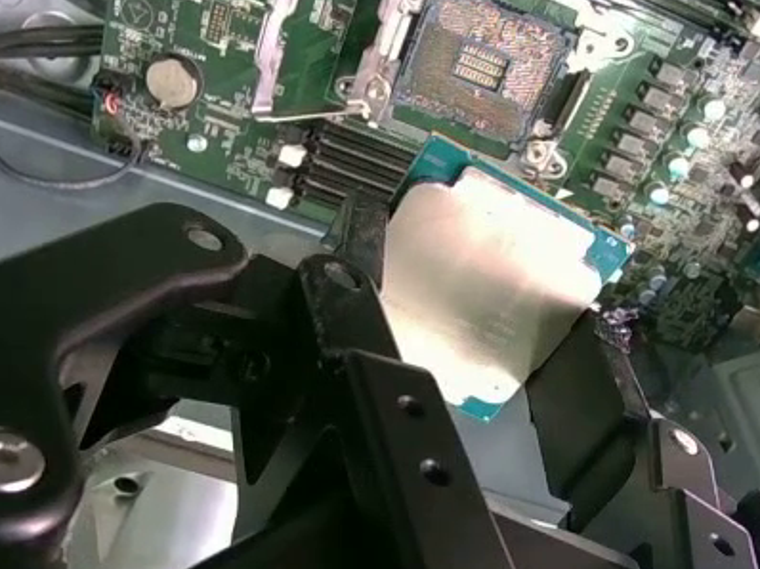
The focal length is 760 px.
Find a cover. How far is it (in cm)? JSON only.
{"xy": [325, 29], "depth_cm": 29.3}
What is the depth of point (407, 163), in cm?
32.4
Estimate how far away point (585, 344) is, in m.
0.141
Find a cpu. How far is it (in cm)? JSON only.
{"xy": [485, 268], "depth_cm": 14.1}
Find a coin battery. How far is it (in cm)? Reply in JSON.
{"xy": [167, 79], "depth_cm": 30.1}
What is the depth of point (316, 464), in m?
0.091
